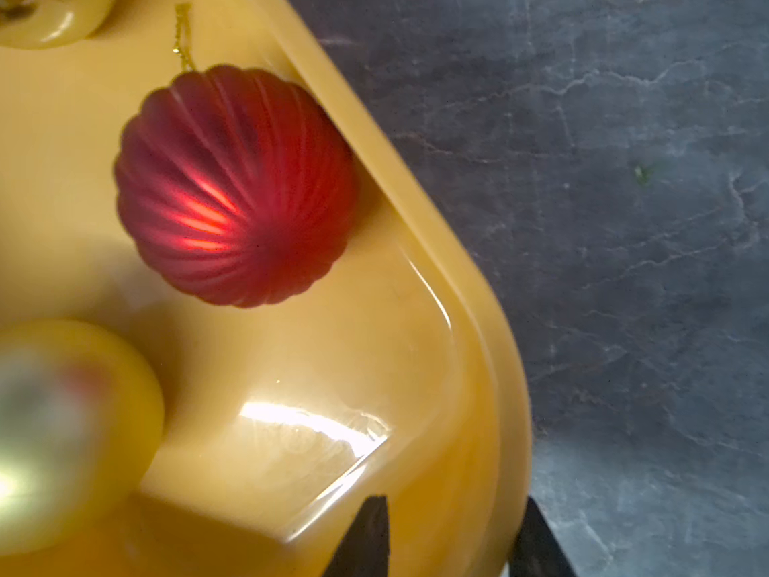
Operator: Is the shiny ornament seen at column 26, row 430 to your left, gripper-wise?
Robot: yep
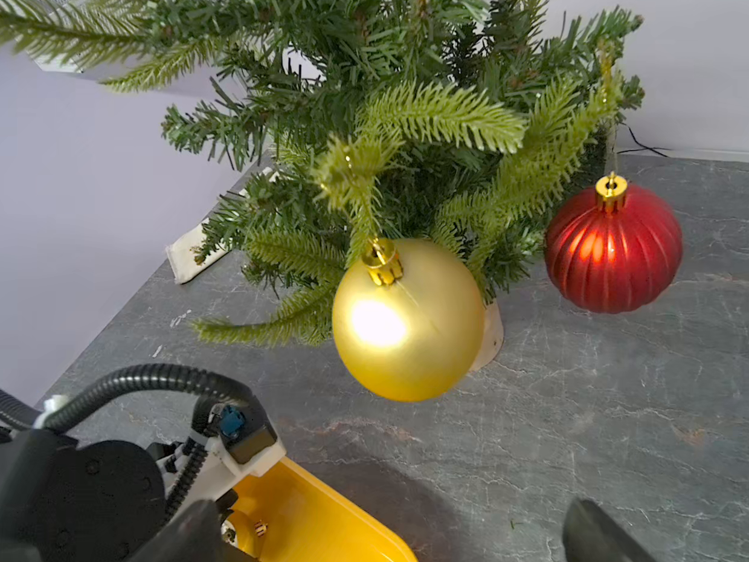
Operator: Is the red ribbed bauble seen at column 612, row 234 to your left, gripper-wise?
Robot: nope
